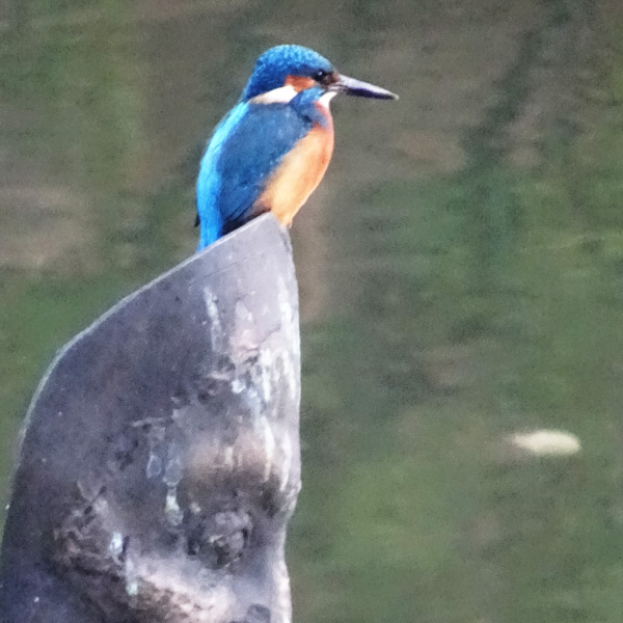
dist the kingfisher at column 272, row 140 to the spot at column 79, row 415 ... 0.217 m
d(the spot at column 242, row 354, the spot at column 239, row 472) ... 0.051 m
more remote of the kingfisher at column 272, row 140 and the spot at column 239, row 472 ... The kingfisher at column 272, row 140
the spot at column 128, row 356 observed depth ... 0.587 m
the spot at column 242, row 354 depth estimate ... 0.603 m
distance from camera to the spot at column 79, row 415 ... 0.590 m
